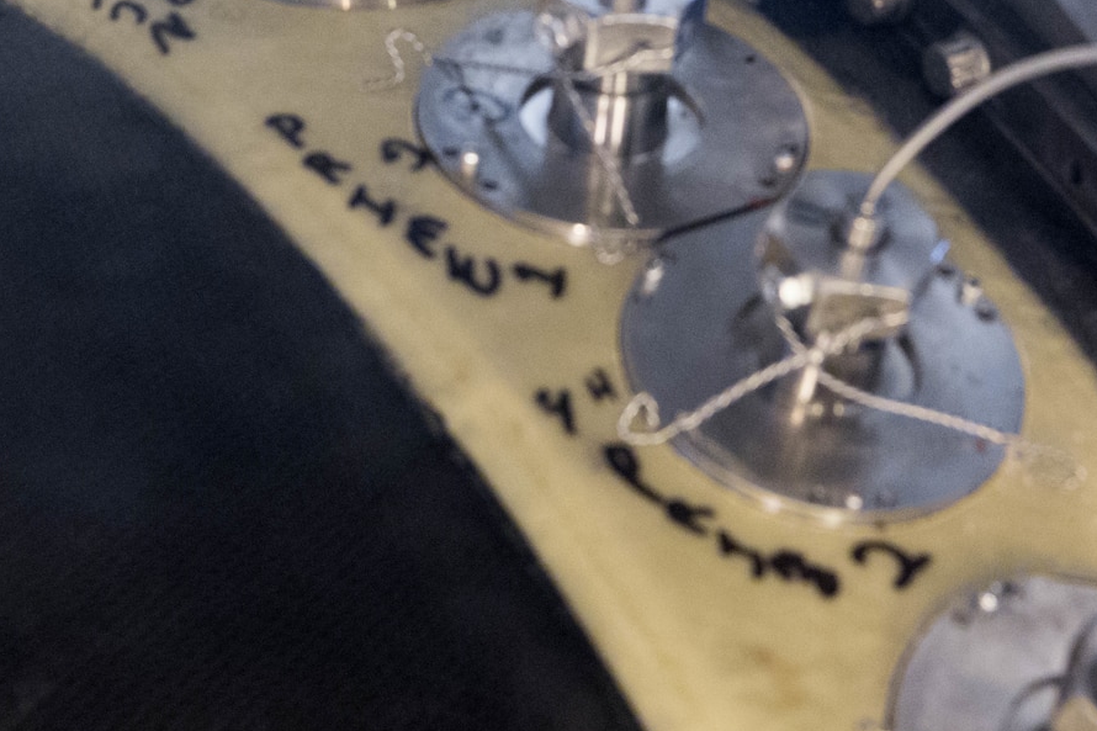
Query: 0.047 metres wide hole, the bolted flange plate located at (825, 425) pass or not
Result: no
Query: From the camera, how far is the bolted flange plate located at (825, 425), in metres? Answer in a sentence.
Result: The bolted flange plate located at (825, 425) lies at roughly 0.630 metres from the camera.
